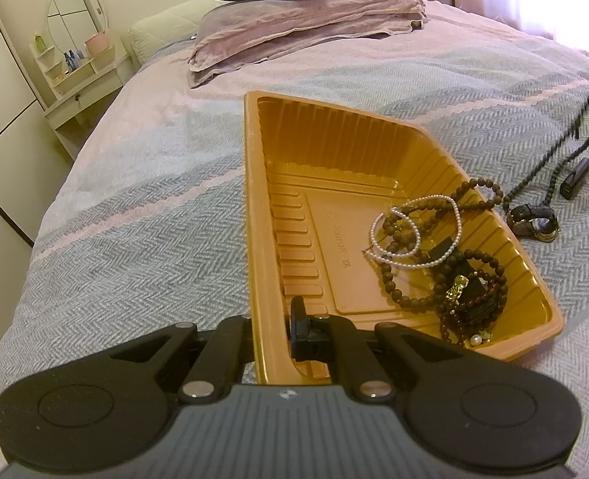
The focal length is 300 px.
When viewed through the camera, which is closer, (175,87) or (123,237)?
(123,237)

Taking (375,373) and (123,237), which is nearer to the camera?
(375,373)

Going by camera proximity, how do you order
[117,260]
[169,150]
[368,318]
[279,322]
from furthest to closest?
1. [169,150]
2. [117,260]
3. [368,318]
4. [279,322]

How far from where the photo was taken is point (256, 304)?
120mm

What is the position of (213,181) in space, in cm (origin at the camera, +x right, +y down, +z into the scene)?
(-10.9, -7.8, 39.4)

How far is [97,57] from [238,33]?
1.348 meters

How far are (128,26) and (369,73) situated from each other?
67.94 inches

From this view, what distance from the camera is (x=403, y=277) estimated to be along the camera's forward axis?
22.4 cm

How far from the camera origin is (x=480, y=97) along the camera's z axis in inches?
14.49

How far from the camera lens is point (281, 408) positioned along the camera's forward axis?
0.052 m

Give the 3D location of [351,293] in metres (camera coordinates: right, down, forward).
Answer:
(0.040, 0.038, 0.208)

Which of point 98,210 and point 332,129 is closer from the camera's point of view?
point 332,129

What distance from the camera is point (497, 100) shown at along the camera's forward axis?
358mm

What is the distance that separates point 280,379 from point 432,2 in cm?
144.9

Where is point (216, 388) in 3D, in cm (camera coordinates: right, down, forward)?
(-1.8, 3.4, 6.2)

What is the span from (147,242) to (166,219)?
4.0cm

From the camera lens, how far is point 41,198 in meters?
1.282

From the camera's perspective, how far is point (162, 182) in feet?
1.384

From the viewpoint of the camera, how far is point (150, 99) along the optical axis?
2.376 ft

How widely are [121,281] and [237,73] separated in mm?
583

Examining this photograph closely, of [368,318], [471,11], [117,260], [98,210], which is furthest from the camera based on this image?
[471,11]

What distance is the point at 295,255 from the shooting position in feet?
0.721

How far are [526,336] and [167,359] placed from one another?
7.47 inches
